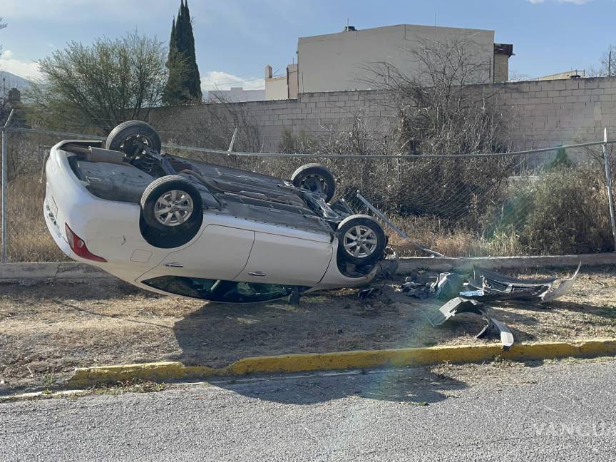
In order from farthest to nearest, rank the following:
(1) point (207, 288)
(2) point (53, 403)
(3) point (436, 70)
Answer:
(3) point (436, 70)
(1) point (207, 288)
(2) point (53, 403)

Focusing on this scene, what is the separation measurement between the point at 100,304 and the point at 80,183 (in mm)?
2033

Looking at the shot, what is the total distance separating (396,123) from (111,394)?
11.5 metres

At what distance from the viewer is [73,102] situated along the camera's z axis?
21.6 meters

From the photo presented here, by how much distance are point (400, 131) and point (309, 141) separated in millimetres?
2572

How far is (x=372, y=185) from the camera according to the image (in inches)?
420

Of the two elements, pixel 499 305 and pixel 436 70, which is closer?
pixel 499 305

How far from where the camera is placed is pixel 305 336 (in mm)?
6289

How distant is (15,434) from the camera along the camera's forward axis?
4.28m

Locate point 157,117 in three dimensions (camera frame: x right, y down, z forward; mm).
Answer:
(-5407, -4053, 23303)

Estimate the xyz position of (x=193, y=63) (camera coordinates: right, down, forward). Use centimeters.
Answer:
(-563, -823, 3197)

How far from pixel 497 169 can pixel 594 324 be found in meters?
4.56

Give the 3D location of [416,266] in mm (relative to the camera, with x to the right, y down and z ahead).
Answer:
(1459, 473, 8717)

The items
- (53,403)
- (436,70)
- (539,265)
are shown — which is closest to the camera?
(53,403)

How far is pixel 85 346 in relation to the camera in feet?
19.4

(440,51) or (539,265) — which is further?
(440,51)

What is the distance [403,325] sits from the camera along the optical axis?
21.9 feet

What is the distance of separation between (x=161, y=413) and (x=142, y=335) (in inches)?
68.3

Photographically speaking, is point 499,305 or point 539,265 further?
point 539,265

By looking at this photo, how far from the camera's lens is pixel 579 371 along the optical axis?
5474 mm

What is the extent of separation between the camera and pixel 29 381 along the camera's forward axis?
5.22 m

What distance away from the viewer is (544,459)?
12.6 feet

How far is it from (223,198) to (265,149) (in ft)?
48.1
